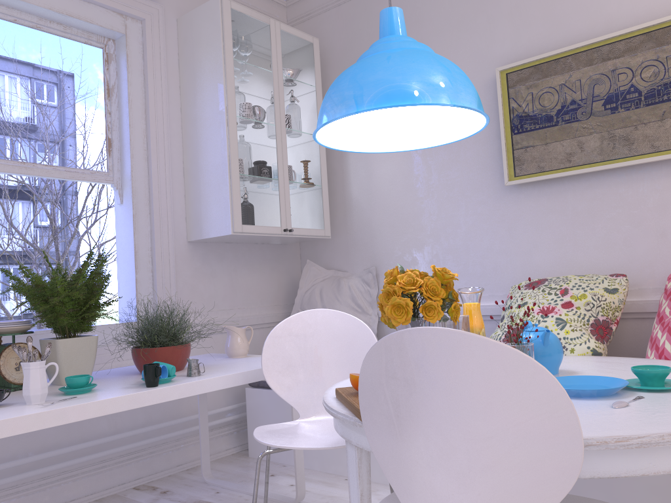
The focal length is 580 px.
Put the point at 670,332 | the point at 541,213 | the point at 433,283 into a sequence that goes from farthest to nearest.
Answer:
the point at 541,213 → the point at 670,332 → the point at 433,283

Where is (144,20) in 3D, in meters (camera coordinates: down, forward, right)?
(-1.29, 3.24, -1.07)

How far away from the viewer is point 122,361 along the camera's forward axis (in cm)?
294

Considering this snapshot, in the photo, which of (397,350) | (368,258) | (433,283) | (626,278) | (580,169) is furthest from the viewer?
(368,258)

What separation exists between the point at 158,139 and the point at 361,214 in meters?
1.30

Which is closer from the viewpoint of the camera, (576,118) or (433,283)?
(433,283)

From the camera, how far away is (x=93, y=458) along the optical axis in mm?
2727

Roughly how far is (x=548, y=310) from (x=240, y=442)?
6.42 feet

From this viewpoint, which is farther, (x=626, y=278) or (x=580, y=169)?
(x=580, y=169)

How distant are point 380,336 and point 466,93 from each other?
2.16 meters

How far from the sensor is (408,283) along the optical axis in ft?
5.15

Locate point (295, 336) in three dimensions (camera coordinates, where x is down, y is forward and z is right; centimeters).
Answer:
(32, 219, -15)

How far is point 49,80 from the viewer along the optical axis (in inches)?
116

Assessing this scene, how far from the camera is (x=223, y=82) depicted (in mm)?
3131

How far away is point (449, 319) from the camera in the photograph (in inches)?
65.6

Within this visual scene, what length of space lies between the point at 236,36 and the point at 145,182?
95cm

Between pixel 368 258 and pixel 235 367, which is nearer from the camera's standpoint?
pixel 235 367

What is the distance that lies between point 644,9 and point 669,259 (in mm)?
1160

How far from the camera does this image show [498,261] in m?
3.13

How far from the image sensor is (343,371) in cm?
219

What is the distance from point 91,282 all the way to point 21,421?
732 mm

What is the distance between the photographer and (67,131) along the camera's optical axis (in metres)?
2.99

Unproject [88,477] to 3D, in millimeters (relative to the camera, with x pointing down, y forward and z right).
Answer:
(1070, 2755, -1173)
